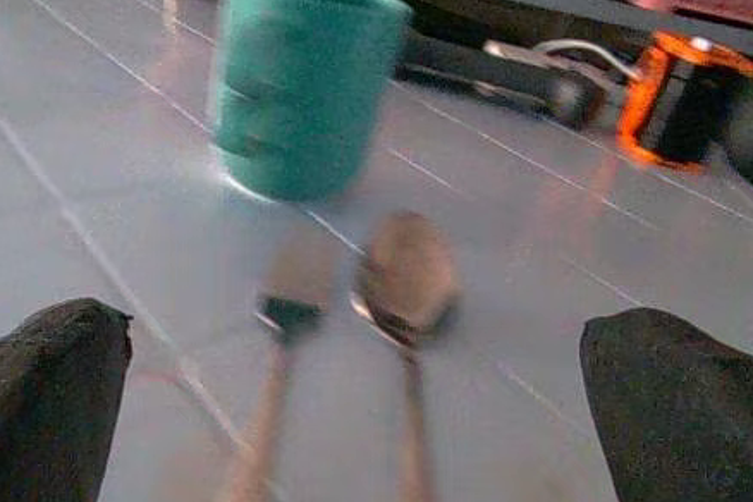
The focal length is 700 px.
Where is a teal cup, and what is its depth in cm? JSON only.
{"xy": [310, 42], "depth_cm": 27.7}
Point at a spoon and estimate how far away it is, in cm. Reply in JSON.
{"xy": [406, 286], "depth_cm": 26.9}
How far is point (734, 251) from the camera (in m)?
0.408
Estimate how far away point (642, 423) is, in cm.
8.5
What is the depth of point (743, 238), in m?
0.431
